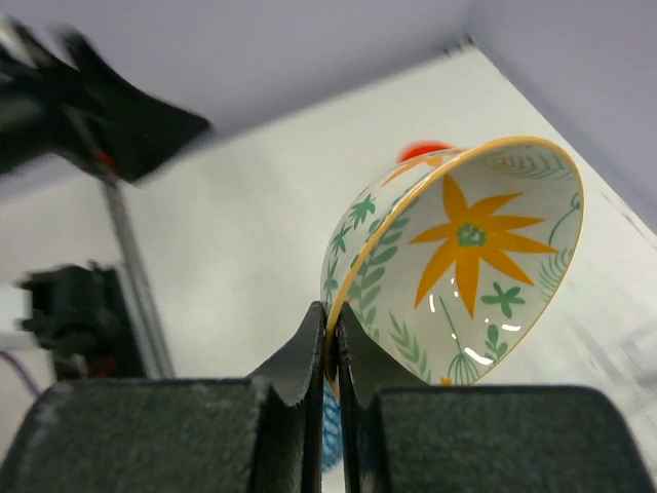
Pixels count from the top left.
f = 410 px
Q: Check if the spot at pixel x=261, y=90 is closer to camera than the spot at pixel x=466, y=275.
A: No.
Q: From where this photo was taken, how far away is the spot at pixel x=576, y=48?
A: 589 mm.
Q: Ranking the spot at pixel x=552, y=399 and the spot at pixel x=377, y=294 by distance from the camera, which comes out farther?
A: The spot at pixel x=377, y=294.
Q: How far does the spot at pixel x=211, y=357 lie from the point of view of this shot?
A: 529 mm.
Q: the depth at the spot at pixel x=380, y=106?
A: 707 mm.
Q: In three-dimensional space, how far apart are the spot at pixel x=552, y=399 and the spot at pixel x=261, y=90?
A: 745 mm.
